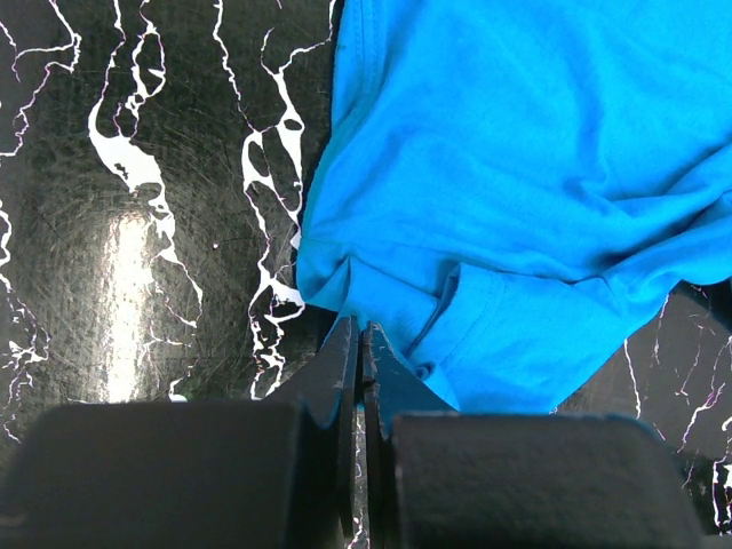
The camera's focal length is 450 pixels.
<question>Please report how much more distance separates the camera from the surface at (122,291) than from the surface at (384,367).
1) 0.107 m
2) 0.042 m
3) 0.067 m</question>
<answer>3) 0.067 m</answer>
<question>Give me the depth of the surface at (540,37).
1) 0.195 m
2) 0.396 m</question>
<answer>1) 0.195 m</answer>
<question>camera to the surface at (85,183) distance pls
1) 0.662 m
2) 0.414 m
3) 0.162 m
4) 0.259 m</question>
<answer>3) 0.162 m</answer>
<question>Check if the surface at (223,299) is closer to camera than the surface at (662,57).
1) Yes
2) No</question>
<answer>1) Yes</answer>
